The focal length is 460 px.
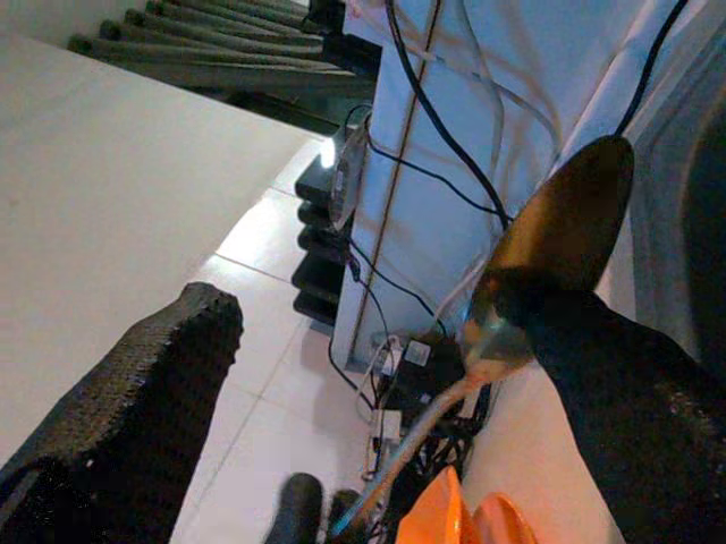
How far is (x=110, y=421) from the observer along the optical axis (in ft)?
0.197

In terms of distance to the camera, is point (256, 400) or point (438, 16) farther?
point (256, 400)

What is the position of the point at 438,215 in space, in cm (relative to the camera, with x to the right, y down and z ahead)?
(9.3, -5.9, 55.6)

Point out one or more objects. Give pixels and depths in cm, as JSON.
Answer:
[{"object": "spoon", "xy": [553, 243], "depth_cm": 9.8}]

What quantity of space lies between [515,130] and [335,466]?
0.638 meters

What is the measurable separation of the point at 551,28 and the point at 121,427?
1.401ft

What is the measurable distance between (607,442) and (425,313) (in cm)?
64.7

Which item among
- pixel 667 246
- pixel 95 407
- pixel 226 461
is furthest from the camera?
pixel 226 461

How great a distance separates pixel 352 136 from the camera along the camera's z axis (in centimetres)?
50.9

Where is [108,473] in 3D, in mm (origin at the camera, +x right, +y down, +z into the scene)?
(-32, 26, 58)

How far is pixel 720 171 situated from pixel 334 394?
73.5cm

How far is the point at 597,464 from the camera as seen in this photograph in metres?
0.075

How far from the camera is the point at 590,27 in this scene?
37.0 cm

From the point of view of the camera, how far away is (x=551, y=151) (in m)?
0.454

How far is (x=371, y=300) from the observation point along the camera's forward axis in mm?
732

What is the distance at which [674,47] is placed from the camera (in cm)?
34.2

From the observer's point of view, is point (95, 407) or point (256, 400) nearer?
point (95, 407)

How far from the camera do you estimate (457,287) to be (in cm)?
63.4
